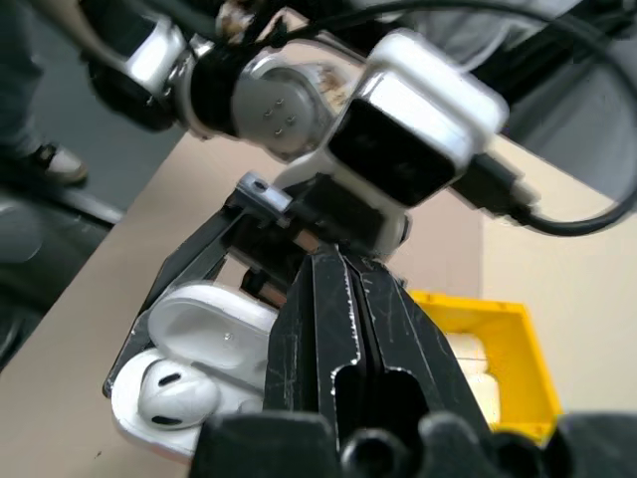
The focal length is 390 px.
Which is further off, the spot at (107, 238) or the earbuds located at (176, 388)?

the spot at (107, 238)

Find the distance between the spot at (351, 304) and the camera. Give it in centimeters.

roughly 6.8 cm

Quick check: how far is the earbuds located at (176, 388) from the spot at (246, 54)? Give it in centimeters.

roughly 20.9 cm

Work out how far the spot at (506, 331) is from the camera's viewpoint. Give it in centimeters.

roughly 35.3 cm

